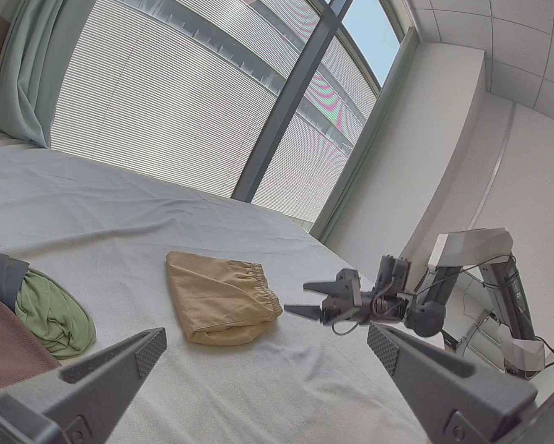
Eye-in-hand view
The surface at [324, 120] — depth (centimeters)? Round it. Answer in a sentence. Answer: The surface at [324, 120] is at a depth of 178 cm.
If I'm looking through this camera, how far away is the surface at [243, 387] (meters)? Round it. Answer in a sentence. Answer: The surface at [243, 387] has a depth from the camera of 0.30 m.
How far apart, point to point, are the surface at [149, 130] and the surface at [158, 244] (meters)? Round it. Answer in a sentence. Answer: The vector from the surface at [149, 130] to the surface at [158, 244] has a length of 0.84 m.
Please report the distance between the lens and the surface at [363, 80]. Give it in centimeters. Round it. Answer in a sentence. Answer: From the viewpoint of this photo, the surface at [363, 80] is 191 cm away.
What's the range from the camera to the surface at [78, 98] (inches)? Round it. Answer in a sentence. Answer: The surface at [78, 98] appears at a camera distance of 27 in.
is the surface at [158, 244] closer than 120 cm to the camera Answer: yes
